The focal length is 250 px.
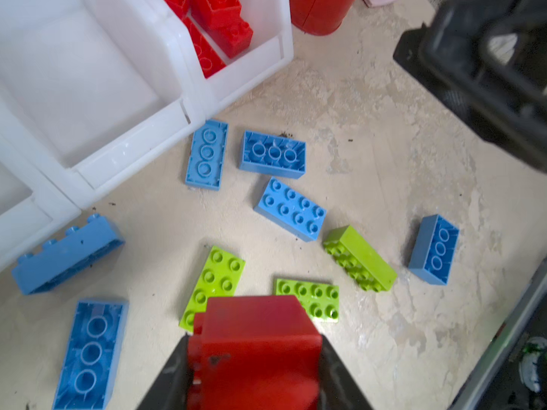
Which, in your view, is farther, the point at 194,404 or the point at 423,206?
the point at 423,206

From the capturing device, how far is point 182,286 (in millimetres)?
216

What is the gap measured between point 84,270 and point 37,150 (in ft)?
0.32

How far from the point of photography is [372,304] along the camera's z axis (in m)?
0.27

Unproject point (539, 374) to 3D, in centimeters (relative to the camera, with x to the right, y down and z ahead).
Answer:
(26.3, 15.7, 28.1)

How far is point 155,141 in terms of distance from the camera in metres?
0.20

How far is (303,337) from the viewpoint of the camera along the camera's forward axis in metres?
0.08

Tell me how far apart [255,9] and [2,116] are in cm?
22.8

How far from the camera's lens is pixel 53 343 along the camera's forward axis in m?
0.18

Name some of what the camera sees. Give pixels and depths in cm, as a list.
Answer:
- red plastic brick (257, 335): 8.0 cm

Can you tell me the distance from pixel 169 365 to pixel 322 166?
24.4cm

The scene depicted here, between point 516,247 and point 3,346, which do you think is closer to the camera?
point 3,346

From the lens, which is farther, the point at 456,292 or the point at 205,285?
the point at 456,292

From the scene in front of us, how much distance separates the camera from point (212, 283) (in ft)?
0.66

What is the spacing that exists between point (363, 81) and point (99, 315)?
0.37m

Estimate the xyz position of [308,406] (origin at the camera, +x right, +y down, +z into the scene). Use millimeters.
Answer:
(10, 59, 82)

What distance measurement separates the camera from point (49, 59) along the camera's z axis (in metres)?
0.21

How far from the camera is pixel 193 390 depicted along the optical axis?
0.08 metres
